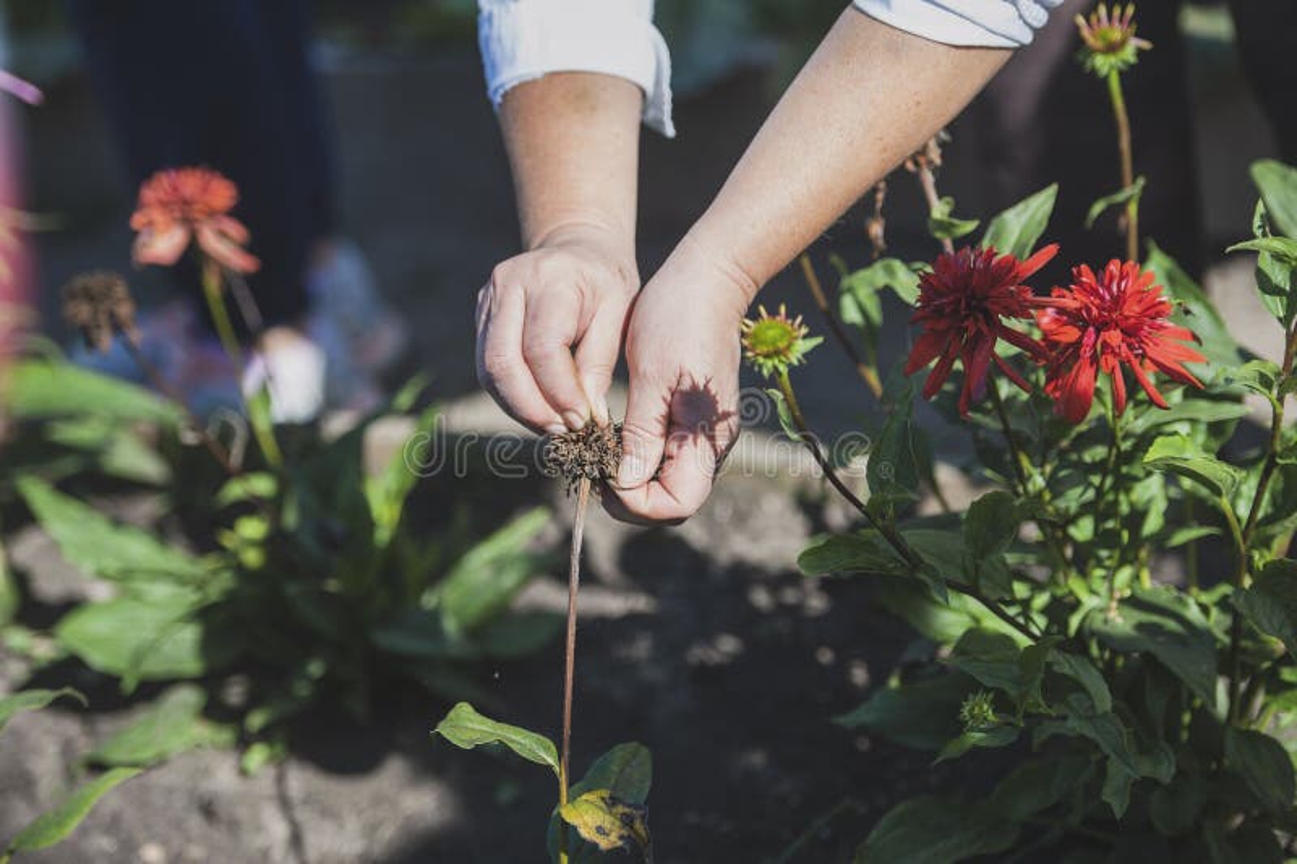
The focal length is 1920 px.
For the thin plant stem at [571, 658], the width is 0.5 cm.
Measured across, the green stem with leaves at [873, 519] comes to 0.6 cm.
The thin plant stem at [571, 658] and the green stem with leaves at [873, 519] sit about 16.6 cm from each other.
